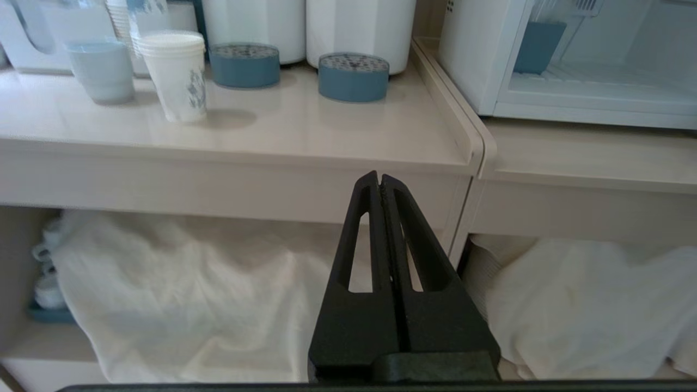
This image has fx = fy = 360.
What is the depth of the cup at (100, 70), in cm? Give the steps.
Actual span ~ 9.2 cm
Edges: (98, 40), (103, 104)
Span in the image = sqrt((103 - 98)**2 + (104 - 40)**2) = 64 px
Depth = focal length * actual span / span in the image = 360 * 9.2 / 64 = 51.7 cm
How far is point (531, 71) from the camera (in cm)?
56.7
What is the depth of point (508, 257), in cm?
67.7
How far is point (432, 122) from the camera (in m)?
0.52
